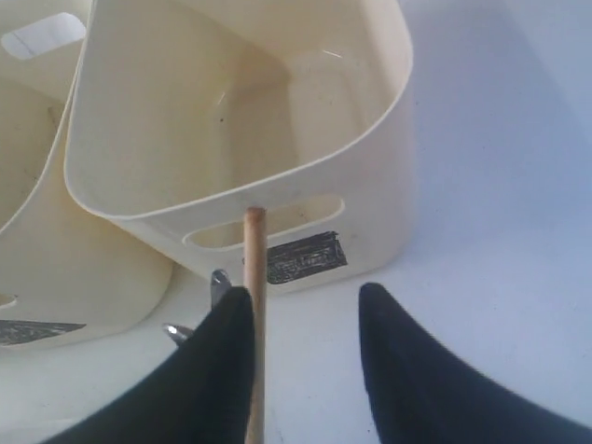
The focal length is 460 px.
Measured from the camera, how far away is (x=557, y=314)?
0.258 m

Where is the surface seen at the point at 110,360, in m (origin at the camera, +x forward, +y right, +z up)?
(0.327, -0.129, -0.096)

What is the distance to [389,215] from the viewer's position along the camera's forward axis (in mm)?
235

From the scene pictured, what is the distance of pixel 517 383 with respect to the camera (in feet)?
0.816

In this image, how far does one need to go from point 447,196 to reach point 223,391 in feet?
0.831

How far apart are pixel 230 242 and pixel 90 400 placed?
171mm

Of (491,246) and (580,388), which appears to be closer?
(580,388)

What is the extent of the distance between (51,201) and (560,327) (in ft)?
0.900

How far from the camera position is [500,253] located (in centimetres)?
28.3

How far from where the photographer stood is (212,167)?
0.376 meters

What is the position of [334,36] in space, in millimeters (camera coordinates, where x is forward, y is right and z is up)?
(391, 33, 159)

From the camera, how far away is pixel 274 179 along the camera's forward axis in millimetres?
180

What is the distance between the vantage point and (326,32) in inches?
15.37

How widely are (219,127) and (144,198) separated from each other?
5.78 inches

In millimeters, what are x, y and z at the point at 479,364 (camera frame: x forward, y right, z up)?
(258, 101, -78)

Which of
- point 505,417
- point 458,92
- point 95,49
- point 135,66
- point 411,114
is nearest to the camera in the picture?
point 505,417

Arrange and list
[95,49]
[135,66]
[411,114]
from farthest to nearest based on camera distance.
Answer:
1. [135,66]
2. [95,49]
3. [411,114]

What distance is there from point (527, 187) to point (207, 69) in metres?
0.271

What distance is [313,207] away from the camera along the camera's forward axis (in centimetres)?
21.5

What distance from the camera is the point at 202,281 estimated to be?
335 mm

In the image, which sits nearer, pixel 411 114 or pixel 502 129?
pixel 411 114

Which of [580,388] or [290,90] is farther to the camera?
[290,90]

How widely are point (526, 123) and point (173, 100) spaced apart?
0.259 metres
